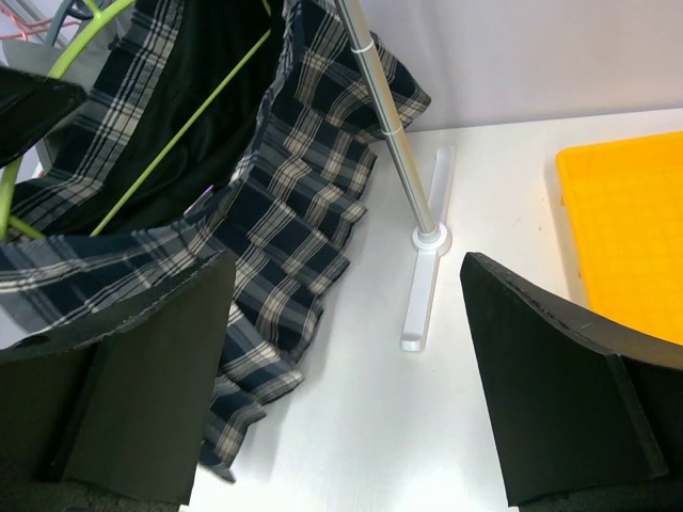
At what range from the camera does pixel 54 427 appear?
6.3 cm

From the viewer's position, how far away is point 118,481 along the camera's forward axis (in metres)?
0.08

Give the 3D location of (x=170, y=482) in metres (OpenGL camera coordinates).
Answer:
(-0.043, -0.059, -0.103)

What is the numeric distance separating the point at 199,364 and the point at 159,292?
0.98 inches

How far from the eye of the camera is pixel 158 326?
92mm

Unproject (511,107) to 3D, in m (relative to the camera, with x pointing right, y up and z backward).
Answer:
(0.278, 0.229, -0.686)

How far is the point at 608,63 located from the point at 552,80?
0.07m

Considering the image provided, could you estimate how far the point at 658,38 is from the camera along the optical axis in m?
0.57

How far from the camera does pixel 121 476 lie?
81 millimetres

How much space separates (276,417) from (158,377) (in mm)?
535

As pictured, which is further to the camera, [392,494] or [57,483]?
[392,494]

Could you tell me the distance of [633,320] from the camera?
19.43 inches

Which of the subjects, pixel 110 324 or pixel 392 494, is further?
pixel 392 494

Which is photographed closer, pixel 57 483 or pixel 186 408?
pixel 57 483

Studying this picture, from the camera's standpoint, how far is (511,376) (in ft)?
0.37

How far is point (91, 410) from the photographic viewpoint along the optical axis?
0.229 ft

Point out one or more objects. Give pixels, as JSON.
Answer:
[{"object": "skirt", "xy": [288, 213]}, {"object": "hanger", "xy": [176, 138]}]
